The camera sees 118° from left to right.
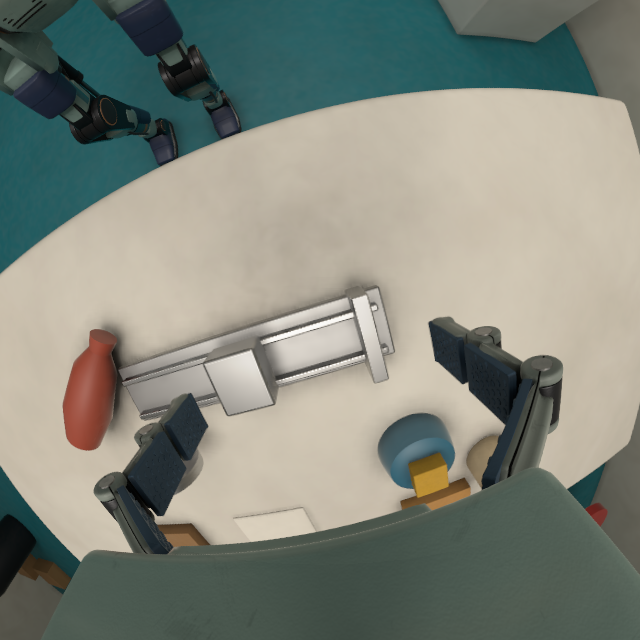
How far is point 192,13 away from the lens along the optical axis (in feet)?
2.523

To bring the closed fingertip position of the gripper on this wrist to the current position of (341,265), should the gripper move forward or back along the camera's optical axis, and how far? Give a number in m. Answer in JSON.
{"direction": "forward", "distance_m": 0.185}

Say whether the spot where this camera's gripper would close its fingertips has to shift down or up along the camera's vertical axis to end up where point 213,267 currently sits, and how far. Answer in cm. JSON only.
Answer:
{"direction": "up", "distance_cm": 9.4}

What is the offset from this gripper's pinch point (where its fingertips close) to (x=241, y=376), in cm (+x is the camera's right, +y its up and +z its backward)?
(-7.6, -2.6, -14.2)

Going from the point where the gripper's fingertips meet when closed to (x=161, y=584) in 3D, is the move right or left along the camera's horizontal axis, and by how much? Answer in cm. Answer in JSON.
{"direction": "left", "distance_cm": 2.2}

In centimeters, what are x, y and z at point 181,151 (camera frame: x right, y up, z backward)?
(-50.7, 61.7, -94.7)

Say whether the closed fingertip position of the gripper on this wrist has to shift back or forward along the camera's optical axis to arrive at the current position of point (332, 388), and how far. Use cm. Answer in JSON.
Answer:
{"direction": "forward", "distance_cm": 22.5}

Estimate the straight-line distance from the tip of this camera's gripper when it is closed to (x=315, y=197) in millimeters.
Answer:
236

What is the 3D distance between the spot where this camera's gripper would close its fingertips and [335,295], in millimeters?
204

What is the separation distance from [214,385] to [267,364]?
6.3 centimetres

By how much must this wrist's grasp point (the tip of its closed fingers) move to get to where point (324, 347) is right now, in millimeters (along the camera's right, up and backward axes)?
(10, 0, -194)

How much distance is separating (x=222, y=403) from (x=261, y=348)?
74 millimetres

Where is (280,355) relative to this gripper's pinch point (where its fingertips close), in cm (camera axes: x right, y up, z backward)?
(-4.2, -0.9, -19.4)

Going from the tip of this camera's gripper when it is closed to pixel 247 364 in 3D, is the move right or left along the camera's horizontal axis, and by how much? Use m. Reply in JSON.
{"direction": "left", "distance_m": 0.069}

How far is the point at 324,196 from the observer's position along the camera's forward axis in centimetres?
33.1

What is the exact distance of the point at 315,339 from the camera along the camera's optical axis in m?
0.358

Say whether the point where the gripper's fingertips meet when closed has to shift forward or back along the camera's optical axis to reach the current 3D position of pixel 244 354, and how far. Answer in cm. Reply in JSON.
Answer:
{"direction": "forward", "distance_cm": 13.6}

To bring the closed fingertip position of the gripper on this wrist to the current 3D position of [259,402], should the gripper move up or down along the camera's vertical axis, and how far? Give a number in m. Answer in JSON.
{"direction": "down", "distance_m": 0.055}

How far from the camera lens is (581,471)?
1.613 ft

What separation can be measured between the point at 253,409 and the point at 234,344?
2.92 inches
